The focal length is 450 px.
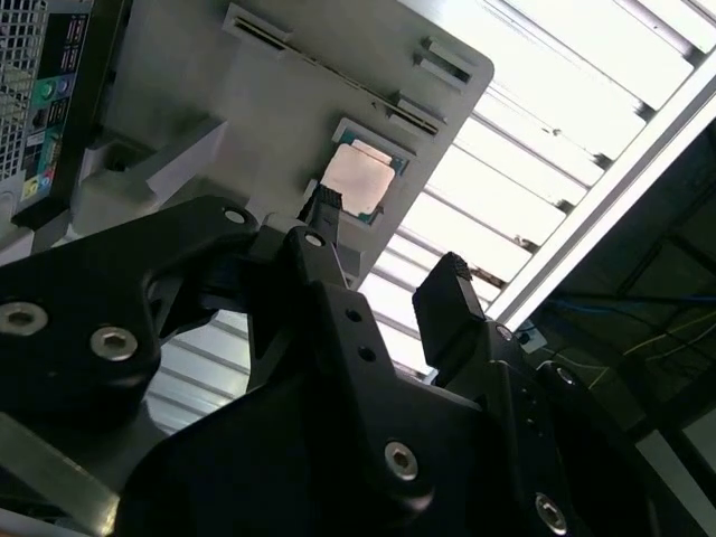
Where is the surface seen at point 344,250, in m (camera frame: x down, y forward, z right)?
(-0.012, 0.335, -0.009)

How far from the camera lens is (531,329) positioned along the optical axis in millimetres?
1376

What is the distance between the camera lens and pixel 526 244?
351 mm

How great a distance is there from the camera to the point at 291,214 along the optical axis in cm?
33.2

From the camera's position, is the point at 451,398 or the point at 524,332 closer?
the point at 451,398

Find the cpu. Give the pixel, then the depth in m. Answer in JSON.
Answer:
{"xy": [358, 180], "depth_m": 0.304}

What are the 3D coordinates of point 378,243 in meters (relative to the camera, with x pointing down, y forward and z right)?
(-0.017, 0.344, 0.017)

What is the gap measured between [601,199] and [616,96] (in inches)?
2.86

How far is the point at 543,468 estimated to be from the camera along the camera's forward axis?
0.251 feet

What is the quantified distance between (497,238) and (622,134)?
0.365 feet

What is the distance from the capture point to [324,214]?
0.439 feet

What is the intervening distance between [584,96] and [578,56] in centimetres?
2.7

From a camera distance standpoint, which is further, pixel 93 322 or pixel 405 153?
pixel 405 153

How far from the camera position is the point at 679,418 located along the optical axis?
1.198m

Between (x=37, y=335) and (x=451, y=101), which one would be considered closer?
(x=37, y=335)

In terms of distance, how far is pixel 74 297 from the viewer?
6.9 cm

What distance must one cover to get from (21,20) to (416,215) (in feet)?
0.837

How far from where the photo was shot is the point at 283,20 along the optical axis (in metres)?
0.269
